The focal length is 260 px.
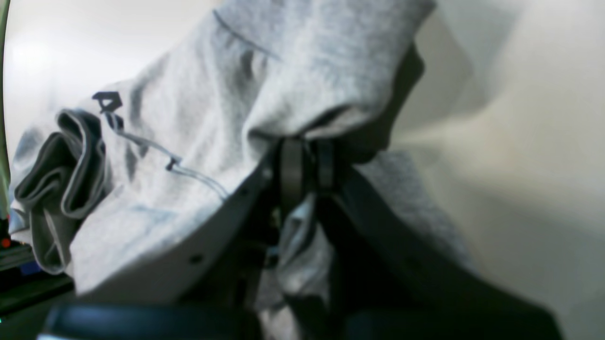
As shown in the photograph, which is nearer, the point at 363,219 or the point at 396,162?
the point at 363,219

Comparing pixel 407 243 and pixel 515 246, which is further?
pixel 515 246

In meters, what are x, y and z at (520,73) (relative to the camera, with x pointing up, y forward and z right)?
(0.031, 0.081, 0.069)

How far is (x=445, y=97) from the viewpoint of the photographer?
9.3 centimetres

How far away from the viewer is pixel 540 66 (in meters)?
0.079

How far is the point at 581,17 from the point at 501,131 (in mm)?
37

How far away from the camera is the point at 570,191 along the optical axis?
0.080m

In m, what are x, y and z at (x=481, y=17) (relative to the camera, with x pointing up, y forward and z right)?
(0.050, 0.084, 0.059)

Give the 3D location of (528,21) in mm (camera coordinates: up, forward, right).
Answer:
(46, 79, 69)

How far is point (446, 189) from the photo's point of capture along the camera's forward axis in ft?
0.321

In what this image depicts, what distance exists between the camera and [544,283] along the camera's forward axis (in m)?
0.088

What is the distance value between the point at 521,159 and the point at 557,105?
1.9 centimetres

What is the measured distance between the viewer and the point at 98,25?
0.210 m

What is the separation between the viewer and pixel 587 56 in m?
0.073

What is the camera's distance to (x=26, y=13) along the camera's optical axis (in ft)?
0.966

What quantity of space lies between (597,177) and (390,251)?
0.072m

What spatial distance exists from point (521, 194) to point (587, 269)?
3.0 centimetres

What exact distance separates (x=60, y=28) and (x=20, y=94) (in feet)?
0.629

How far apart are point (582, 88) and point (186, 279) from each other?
118 mm

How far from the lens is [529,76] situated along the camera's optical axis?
80 mm
